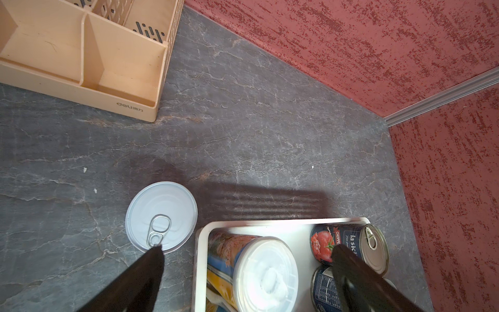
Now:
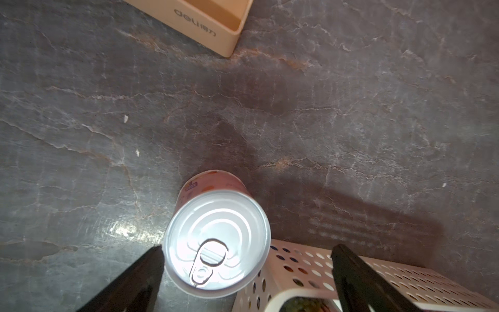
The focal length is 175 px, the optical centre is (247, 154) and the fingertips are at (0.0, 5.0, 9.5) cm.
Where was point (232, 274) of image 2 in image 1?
[177, 235]
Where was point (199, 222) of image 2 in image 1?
[147, 206]
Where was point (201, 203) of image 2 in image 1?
[147, 194]
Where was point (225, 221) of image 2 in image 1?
[165, 202]
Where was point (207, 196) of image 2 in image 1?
[150, 189]
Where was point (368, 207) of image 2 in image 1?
[271, 191]
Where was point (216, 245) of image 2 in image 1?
[162, 218]
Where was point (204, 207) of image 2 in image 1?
[149, 196]
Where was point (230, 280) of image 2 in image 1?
[177, 240]
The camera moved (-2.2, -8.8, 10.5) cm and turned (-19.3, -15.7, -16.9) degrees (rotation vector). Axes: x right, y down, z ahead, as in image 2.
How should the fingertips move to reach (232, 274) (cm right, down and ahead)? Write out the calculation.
In image 1: (177, 235)
Lens distortion: small
Corrected for the turn = (177, 235) rotated by (19.3, 15.7, 16.9) degrees = (222, 155)
Disparity in y = 155 - 274 = -119 px
Pixels from centre = 155 - 154 = 1 px
Depth = (focal length · move down - pixels from centre · move ahead) / disparity = (175 · (-8.8) - 1 · 10.5) / (-119) = (-1540 - 10.5) / (-119) = -1550.5 / (-119) = 13.0 cm
Right of the camera ≈ -1.1 cm
Down from the camera ≈ 8.3 cm
From the fingertips = (right, down, depth) - fingertips = (-1.1, 8.3, 13.0) - (0.0, 5.0, 9.5) = (-1.1, 3.3, 3.5) cm
Would the fingertips close on that exact spot? no
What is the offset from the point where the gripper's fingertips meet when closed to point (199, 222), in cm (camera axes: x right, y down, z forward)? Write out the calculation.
In image 1: (147, 206)
Lens distortion: small
Corrected for the turn = (147, 206) rotated by (19.3, 15.7, 16.9) degrees = (203, 123)
Disparity in y = 123 - 222 = -99 px
Pixels from centre = 123 - 154 = -31 px
Depth = (focal length · move down - pixels from centre · move ahead) / disparity = (175 · (-8.8) - (-31) · 10.5) / (-99) = (-1540 - (-325.5)) / (-99) = -1214.5 / (-99) = 12.3 cm
Right of the camera ≈ -3.4 cm
Down from the camera ≈ 4.4 cm
From the fingertips = (right, down, depth) - fingertips = (-3.4, 4.4, 12.3) - (0.0, 5.0, 9.5) = (-3.4, -0.6, 2.8) cm
Would the fingertips close on that exact spot? no
